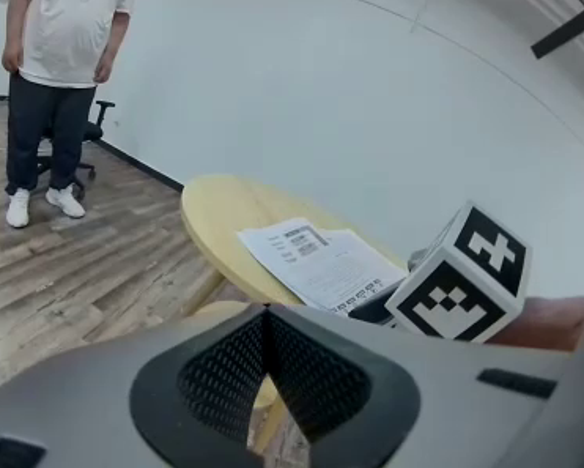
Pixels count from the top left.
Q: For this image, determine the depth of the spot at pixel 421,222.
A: 186.0 cm
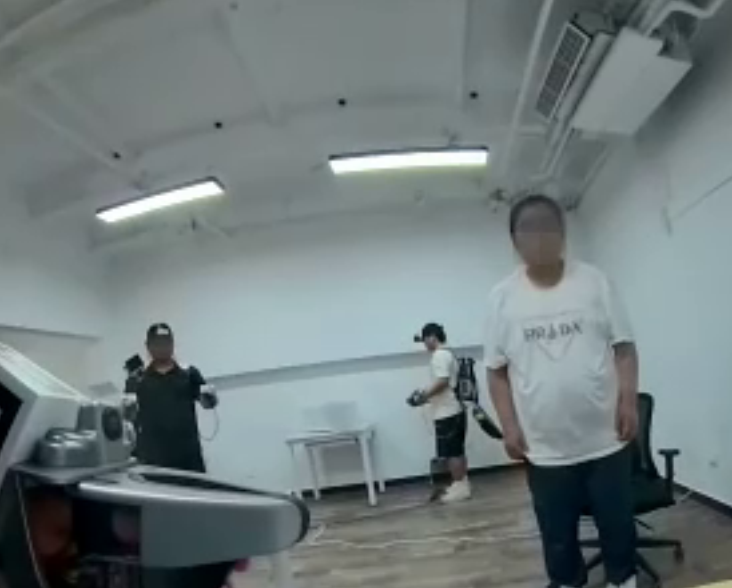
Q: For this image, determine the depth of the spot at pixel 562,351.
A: 124.7 cm
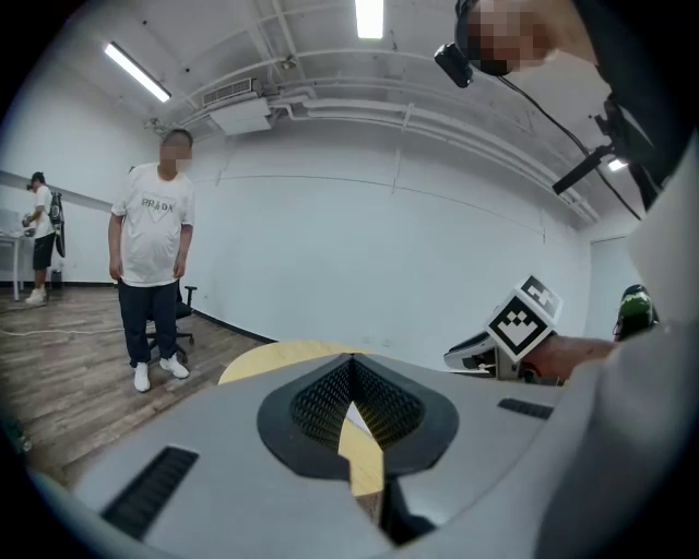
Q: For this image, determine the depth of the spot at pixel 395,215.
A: 175.6 cm
